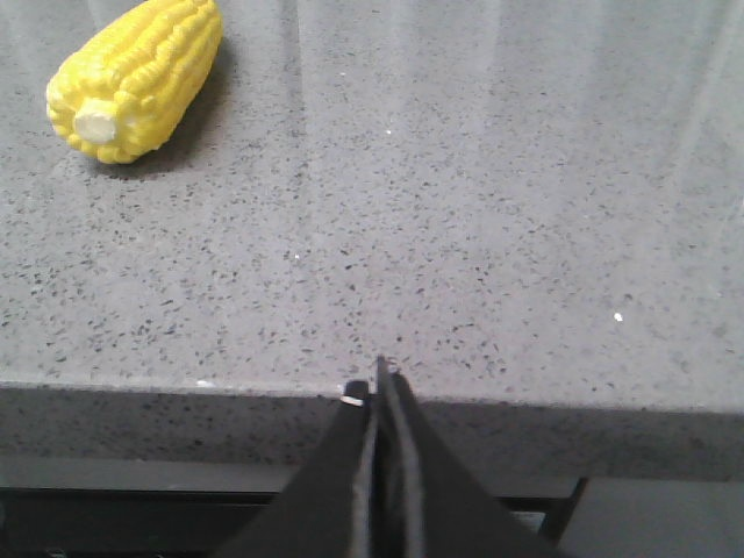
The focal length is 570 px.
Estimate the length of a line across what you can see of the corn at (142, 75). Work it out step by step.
Actual size ~ 5.3 cm
Endpoints: (104, 29), (179, 120)
Size in pixels = sqrt((179 - 104)**2 + (120 - 29)**2) = 118 px
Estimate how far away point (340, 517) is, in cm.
6.8
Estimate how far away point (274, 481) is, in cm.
18.5
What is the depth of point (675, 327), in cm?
18.6
